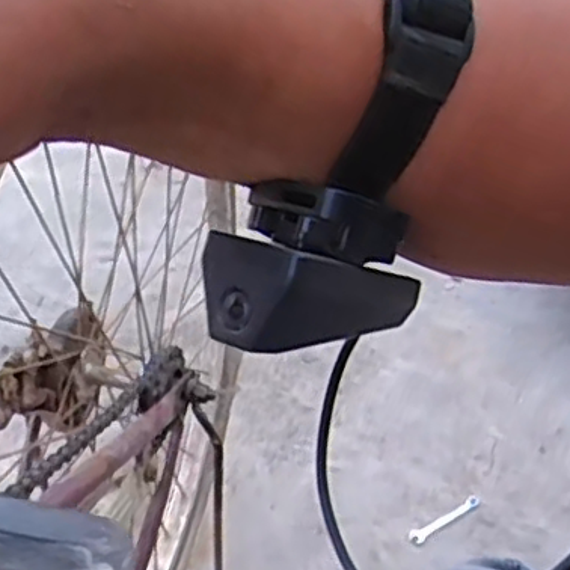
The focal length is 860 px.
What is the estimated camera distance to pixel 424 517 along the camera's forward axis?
43.60 inches

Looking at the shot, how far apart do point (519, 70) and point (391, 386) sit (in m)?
0.97

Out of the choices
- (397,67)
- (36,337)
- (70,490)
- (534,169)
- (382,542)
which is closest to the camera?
(397,67)

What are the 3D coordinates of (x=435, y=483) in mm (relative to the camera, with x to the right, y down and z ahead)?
(201, 266, 1141)

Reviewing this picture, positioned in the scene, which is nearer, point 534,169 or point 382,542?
point 534,169

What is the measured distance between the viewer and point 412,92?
227mm

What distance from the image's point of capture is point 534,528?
110.6 cm

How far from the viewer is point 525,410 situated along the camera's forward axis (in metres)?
1.22

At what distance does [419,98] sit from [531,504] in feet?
3.31

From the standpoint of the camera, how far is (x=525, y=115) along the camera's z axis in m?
0.25

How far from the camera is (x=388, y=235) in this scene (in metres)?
0.24

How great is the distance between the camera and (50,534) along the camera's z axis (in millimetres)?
199

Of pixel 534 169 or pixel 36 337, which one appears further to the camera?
pixel 36 337

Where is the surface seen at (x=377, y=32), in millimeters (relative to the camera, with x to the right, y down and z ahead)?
(23, -62, 216)

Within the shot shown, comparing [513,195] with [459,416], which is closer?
[513,195]

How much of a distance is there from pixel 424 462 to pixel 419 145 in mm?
1003

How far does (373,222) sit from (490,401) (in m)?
1.02

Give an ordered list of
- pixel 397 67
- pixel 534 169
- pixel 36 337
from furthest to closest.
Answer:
pixel 36 337 → pixel 534 169 → pixel 397 67

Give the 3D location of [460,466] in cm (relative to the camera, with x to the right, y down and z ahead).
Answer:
(24.3, 25.2, 118.5)

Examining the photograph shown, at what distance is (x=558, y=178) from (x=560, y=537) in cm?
94.9

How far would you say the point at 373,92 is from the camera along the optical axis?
8.74 inches

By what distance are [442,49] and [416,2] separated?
14 mm

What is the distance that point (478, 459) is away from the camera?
47.28 inches
